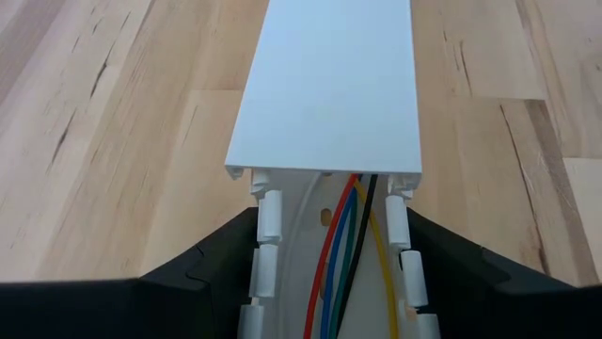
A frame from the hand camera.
pixel of the flat white lid: <328, 85>
pixel <429, 114> camera range (millimetres): 131
